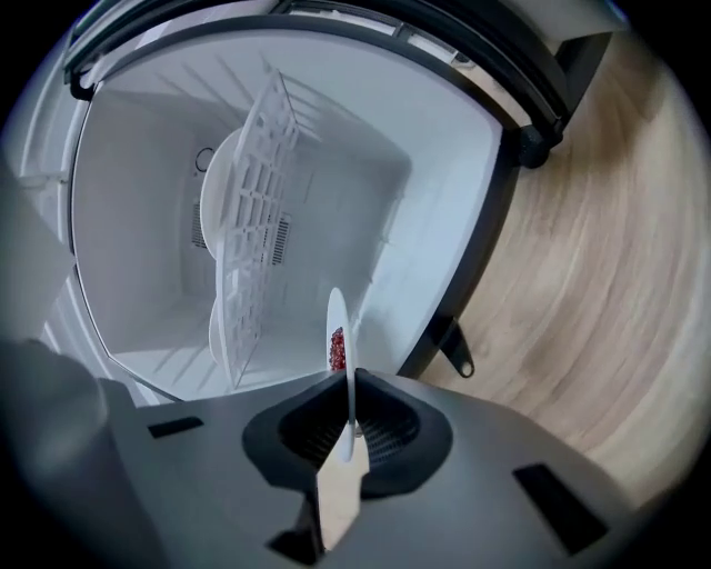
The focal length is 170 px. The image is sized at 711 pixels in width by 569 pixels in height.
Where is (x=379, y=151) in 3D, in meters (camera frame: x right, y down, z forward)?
(0.032, -0.177, 0.184)

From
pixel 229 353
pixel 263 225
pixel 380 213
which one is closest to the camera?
pixel 229 353

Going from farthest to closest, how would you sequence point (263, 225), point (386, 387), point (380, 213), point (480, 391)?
1. point (380, 213)
2. point (263, 225)
3. point (480, 391)
4. point (386, 387)

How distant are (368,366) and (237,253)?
193mm

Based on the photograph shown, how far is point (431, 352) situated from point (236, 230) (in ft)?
0.74

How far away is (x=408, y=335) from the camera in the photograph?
14.5 cm

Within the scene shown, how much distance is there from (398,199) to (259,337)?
0.34m

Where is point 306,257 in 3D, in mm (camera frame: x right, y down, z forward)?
(-90, -55, 301)

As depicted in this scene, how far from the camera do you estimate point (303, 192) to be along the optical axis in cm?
25.7

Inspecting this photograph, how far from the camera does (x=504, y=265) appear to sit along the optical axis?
11.6 centimetres

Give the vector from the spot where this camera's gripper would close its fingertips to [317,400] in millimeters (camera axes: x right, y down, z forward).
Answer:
(-11, 1, -37)

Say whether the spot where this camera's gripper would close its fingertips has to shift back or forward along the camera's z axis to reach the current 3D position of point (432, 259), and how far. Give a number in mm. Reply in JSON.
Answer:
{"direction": "forward", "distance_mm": 28}

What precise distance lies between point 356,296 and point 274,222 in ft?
0.60

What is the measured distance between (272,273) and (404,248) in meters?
0.25

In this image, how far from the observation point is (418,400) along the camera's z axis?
65 mm

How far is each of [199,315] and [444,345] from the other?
0.43 meters

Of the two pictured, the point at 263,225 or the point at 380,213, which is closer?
the point at 263,225

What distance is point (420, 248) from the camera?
154 millimetres

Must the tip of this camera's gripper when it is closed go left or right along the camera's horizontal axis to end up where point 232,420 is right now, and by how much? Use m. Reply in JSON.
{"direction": "left", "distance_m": 0.038}

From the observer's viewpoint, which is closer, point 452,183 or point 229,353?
point 452,183

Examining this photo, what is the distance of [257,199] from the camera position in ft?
0.51

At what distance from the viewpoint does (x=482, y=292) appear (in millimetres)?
133

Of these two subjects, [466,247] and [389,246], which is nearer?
[466,247]

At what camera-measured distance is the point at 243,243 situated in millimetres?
158

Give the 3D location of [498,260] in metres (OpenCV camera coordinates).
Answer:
(0.128, -0.024, 0.123)

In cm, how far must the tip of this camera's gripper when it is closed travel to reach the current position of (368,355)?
10.4

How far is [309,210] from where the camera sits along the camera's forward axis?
0.886ft
